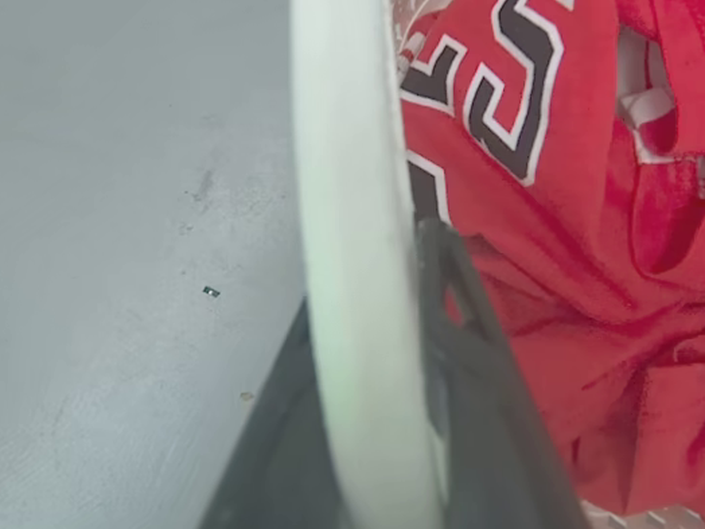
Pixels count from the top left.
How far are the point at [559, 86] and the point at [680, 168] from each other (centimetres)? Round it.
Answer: 5 cm
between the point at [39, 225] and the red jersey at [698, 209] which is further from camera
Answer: The point at [39, 225]
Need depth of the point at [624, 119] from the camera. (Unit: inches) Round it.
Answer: 7 in
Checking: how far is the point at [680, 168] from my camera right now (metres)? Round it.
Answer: 0.18 m
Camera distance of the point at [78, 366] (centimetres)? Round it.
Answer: 24 cm
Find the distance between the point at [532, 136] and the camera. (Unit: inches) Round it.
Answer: 7 in
